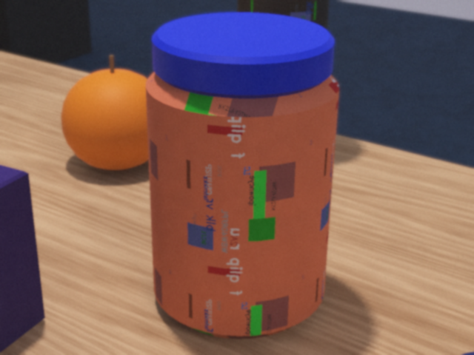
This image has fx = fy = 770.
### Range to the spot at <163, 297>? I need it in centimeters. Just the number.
31.7

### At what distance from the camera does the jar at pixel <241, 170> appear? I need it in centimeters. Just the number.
27.3

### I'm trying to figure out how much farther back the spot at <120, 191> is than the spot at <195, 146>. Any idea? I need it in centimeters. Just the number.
15.9

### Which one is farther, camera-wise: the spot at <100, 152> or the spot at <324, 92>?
spot at <100, 152>

